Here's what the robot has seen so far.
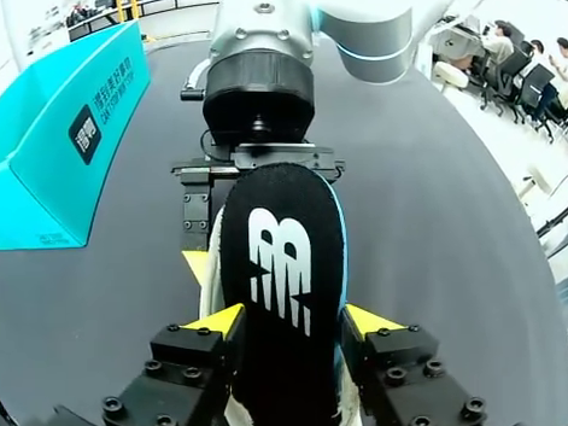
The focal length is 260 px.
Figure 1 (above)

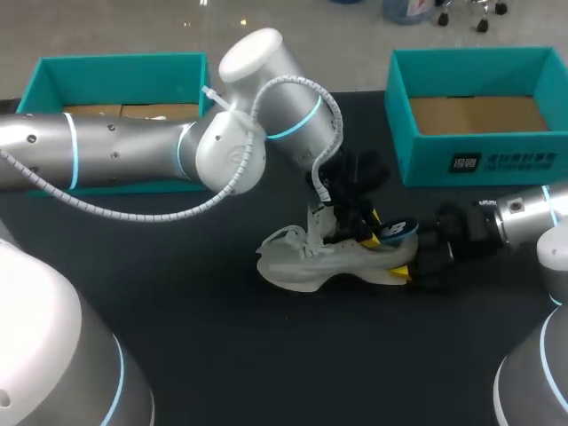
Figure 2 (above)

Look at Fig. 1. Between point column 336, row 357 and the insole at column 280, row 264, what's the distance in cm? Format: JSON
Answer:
{"answer_cm": 5.2}
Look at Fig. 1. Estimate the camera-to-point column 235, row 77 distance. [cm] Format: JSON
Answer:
{"answer_cm": 11.7}
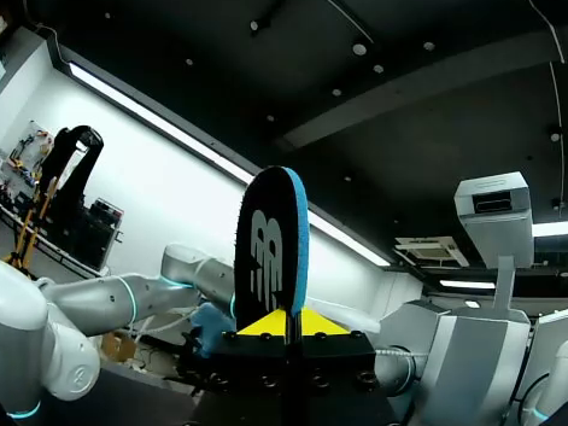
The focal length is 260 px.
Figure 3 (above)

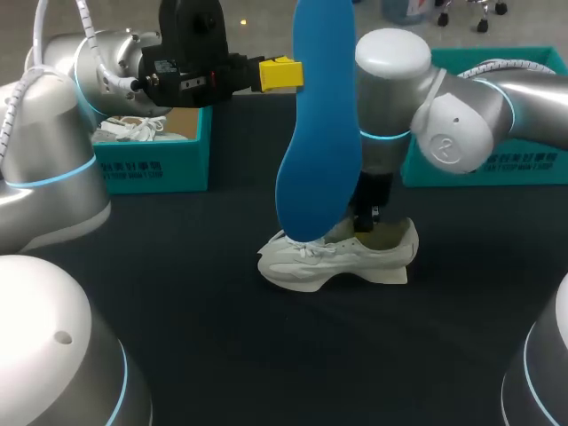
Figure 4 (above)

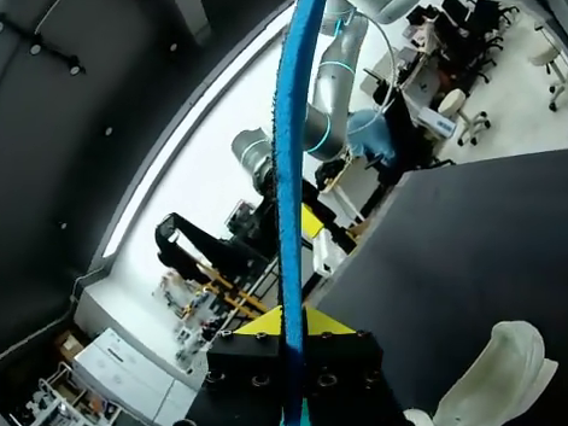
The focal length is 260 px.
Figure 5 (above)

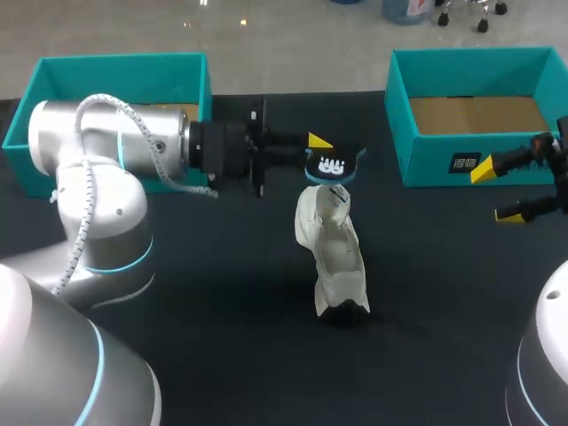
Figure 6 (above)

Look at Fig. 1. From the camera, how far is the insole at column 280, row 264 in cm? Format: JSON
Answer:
{"answer_cm": 11.3}
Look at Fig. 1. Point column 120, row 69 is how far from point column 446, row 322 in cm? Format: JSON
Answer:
{"answer_cm": 53.6}
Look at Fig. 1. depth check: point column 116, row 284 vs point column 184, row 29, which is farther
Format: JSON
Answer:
{"answer": "point column 184, row 29"}
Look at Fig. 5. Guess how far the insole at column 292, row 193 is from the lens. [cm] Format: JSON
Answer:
{"answer_cm": 7.3}
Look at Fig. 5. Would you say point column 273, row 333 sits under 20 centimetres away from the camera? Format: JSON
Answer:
{"answer": true}
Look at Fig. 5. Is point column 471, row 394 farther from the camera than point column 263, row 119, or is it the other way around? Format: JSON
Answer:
{"answer": "point column 263, row 119"}
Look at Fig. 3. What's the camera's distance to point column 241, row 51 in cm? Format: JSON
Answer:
{"answer_cm": 232.5}
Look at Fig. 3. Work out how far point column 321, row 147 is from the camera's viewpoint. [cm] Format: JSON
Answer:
{"answer_cm": 347.8}
